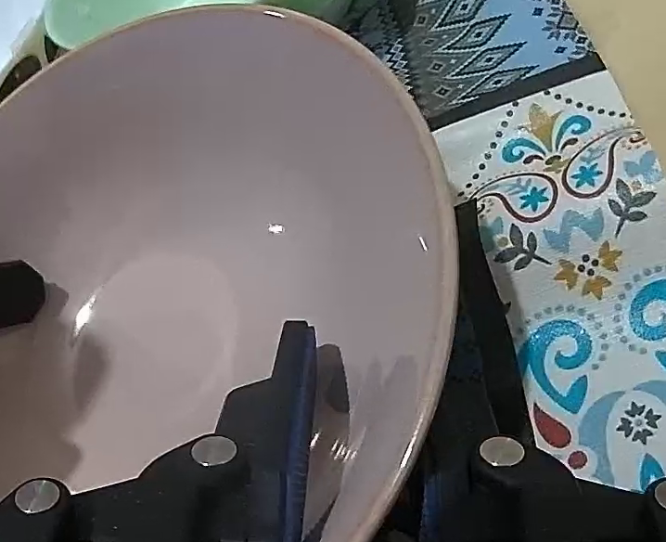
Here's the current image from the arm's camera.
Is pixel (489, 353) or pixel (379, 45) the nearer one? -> pixel (489, 353)
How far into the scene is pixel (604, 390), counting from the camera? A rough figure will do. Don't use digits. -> one hundred nine millimetres
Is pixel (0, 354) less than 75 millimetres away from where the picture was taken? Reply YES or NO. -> NO
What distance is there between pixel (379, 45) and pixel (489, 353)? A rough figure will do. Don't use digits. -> one hundred seventeen millimetres
